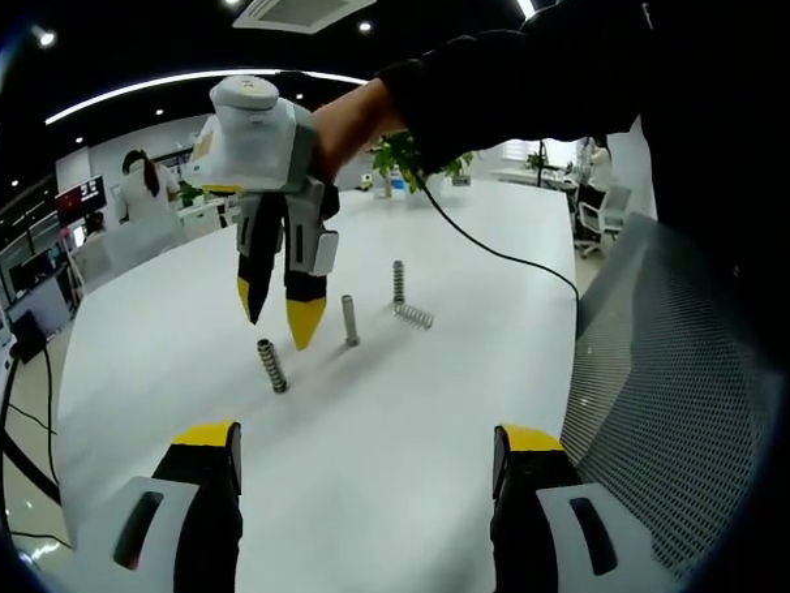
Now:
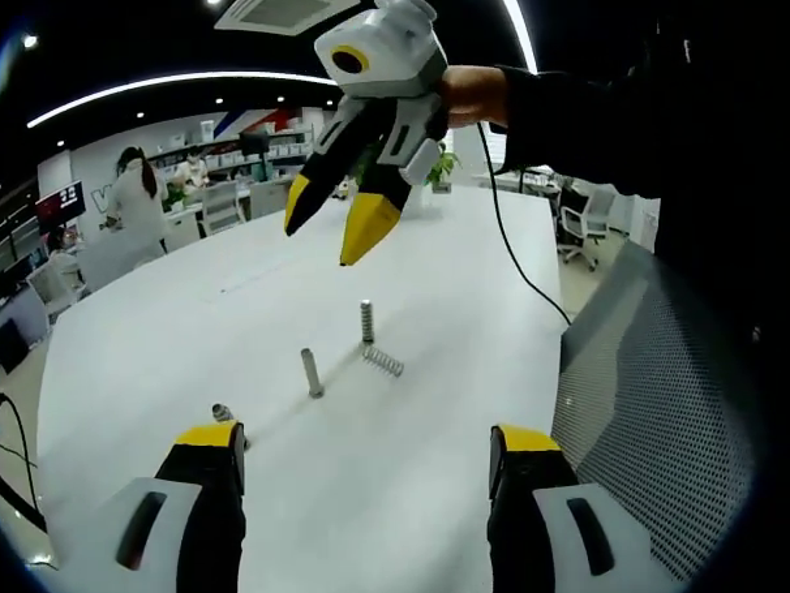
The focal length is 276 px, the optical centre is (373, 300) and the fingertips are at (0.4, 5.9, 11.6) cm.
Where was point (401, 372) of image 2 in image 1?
[431, 324]
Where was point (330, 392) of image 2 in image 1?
[364, 343]
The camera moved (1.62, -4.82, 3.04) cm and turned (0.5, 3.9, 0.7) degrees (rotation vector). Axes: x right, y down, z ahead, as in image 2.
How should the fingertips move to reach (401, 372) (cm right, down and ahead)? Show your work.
Match in image 1: (431, 324)
Lens distortion: small
Corrected for the turn = (431, 324) rotated by (-0.5, -3.9, -0.7) degrees = (412, 326)
Disparity in y = 326 − 372 = -46 px
Pixels from centre = 326 − 300 = 26 px
Depth = (focal length × move down − pixels from centre × move ahead) ÷ disparity = (276 × (-4.82) − 26 × 3.04) ÷ (-46) = (-1330.32 − 79.04) ÷ (-46) = -1409.36 ÷ (-46) = 30.6 cm
Right of the camera ≈ 3.3 cm
Down from the camera ≈ 8.2 cm
From the fingertips = (right, down, depth) − fingertips = (3.3, 8.2, 30.6) − (0.4, 5.9, 11.6) = (2.9, 2.3, 19.0) cm
Between the fingers? no
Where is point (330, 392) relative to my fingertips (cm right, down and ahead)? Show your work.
Match in image 1: (364, 343)
Lens distortion: too large to triangulate
Estimated depth ≈ 27.8 cm
Right of the camera ≈ -4.5 cm
Down from the camera ≈ 9.7 cm
From the fingertips = (right, down, depth) − fingertips = (-4.5, 9.7, 27.8) − (0.4, 5.9, 11.6) = (-4.9, 3.8, 16.2) cm
Between the fingers? no
